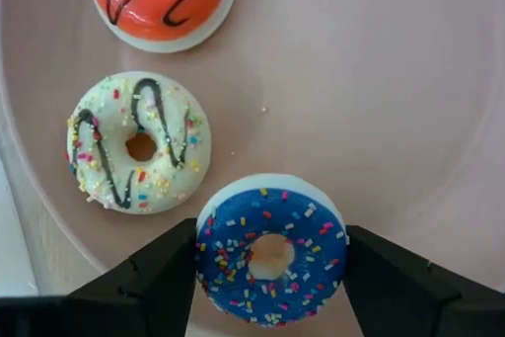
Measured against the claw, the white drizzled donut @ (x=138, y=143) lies left.
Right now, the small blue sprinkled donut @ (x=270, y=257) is 1.5 cm from the gripper tips.
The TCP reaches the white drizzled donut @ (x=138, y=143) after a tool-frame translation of 4.6 cm left, 2.9 cm up and 1.0 cm forward.
